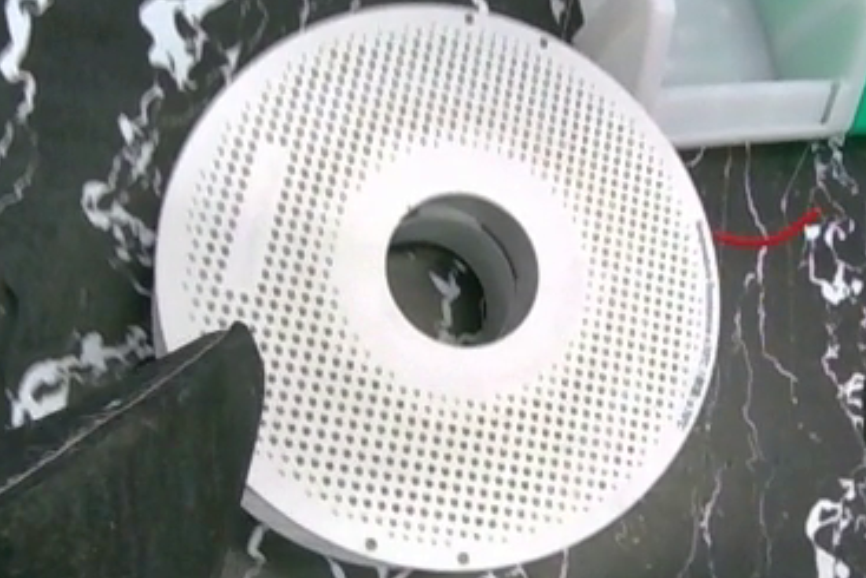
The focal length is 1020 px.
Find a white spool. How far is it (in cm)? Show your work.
Location: (425, 126)
Endpoints: (300, 33), (576, 541)
Apparent size = √((576 − 300)² + (541 − 33)²) = 578 px
Physical size ≈ 19.6 cm
Distance = focal length × physical size / apparent size = 1020 × 19.6 / 578 = 34.6 cm
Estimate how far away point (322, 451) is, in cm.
31.6
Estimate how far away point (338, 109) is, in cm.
34.9
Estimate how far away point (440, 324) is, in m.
0.411
